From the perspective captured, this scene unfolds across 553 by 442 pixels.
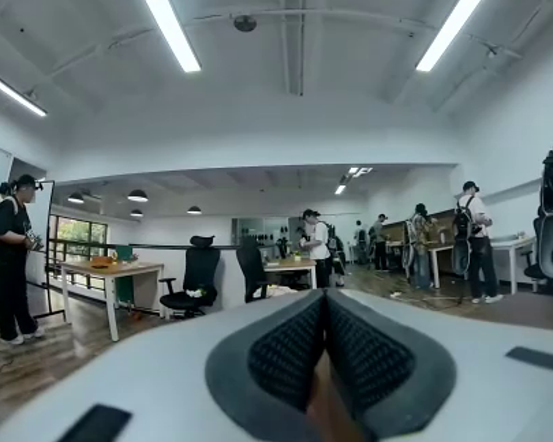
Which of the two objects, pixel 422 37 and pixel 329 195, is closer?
pixel 422 37

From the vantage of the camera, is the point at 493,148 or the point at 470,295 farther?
the point at 470,295

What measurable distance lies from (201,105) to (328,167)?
2360 millimetres

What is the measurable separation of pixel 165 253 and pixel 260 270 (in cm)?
137.8

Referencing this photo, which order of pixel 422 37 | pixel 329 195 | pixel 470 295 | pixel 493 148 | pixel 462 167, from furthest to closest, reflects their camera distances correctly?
pixel 329 195 > pixel 462 167 > pixel 470 295 > pixel 493 148 > pixel 422 37

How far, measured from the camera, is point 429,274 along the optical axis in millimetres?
3211

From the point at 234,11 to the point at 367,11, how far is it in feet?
5.113

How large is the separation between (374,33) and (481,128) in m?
2.230

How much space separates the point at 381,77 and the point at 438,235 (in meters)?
3.505

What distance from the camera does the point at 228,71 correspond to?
2710 millimetres

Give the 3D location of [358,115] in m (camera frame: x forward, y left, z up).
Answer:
(2.822, -1.263, 1.691)

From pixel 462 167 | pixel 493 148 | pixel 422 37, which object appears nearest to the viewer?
pixel 422 37

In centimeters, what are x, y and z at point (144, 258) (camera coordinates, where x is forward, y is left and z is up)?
(287.1, 190.9, -56.9)

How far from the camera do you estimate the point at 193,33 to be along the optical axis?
2012mm

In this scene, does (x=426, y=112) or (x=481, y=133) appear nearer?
(x=481, y=133)

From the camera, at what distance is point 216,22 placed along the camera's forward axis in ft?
6.099

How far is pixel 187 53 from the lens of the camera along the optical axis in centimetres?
161.9

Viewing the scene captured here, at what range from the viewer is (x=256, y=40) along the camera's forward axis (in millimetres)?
2104

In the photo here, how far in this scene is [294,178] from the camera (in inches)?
209.43

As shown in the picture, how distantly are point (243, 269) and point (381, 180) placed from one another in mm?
4601

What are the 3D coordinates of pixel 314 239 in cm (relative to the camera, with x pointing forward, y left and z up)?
(311.5, -57.2, -28.8)

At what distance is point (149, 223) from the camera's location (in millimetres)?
5817

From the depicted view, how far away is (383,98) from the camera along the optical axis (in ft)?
9.119
